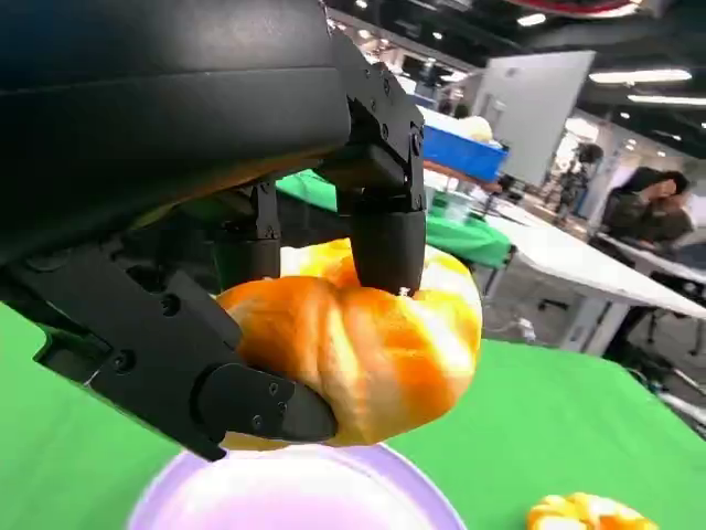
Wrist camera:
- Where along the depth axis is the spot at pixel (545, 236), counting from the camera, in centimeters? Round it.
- Roughly 138 cm from the viewpoint.
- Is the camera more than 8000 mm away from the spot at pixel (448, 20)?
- No.
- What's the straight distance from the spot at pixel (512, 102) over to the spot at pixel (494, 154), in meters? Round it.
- My estimate is 0.51 m.
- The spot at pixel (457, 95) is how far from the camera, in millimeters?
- Maybe 5478 mm.
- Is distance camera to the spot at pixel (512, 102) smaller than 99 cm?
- No.
